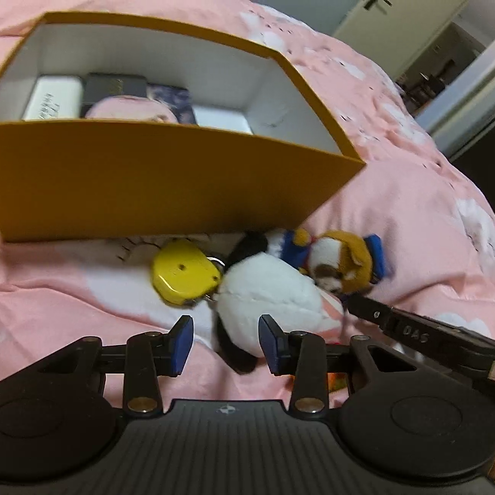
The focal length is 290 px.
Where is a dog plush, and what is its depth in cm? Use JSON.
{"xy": [336, 263], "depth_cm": 21.5}
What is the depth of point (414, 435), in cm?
4.1
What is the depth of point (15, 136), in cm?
9.8
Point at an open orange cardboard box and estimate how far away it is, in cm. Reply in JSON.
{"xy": [150, 179], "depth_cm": 16.2}
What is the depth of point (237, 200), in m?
0.210
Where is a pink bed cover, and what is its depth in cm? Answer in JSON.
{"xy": [416, 229], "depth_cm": 24.5}
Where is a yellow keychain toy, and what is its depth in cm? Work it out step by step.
Pixel: (184, 274)
Edges: (166, 302), (200, 249)
Size in pixels = √((200 − 166)² + (302 − 249)²) = 63 px
Real size ≈ 4.9 cm
Depth = focal length × real size ÷ size in pixels = 290 × 4.9 ÷ 63 = 22.6 cm
